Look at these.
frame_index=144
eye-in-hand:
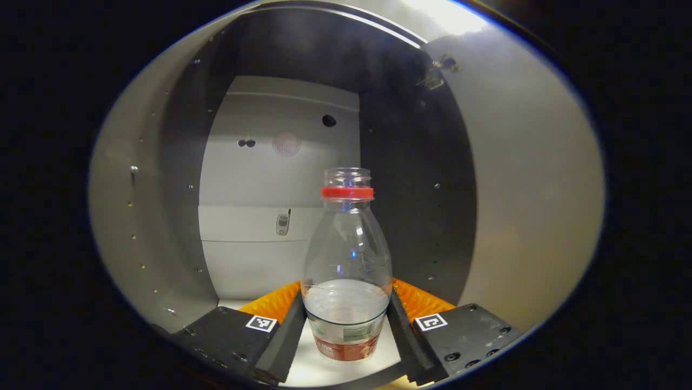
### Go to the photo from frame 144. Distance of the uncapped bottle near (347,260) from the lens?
Approx. 9.0 cm.

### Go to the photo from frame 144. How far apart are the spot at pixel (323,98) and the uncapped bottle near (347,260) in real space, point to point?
Approx. 42.4 cm.

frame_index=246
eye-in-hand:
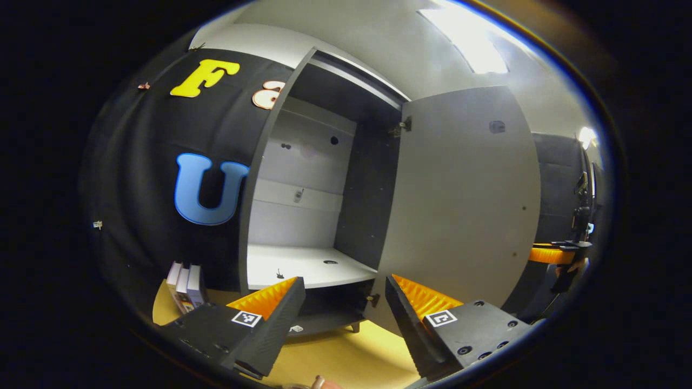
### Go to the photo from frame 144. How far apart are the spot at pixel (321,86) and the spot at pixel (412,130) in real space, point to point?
Approx. 29.1 cm.

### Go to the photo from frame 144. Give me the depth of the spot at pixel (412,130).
Approx. 25.7 cm.

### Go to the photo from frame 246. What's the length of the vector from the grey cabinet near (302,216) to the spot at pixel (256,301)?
Approx. 49.9 cm.

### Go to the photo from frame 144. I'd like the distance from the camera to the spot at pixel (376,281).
Approx. 9.2 cm.

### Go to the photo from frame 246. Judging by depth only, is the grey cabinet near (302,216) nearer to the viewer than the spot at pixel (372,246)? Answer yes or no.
No.

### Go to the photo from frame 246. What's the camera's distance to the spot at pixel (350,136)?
Approx. 67.4 cm.

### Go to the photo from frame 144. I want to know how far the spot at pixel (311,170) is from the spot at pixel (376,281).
Approx. 28.5 cm.

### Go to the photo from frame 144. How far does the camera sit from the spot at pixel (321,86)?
Approx. 36.4 cm.

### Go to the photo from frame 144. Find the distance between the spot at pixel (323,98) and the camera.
Approx. 36.5 cm.

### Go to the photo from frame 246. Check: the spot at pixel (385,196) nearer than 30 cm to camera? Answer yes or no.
No.

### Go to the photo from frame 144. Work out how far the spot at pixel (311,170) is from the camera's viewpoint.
Approx. 33.6 cm.

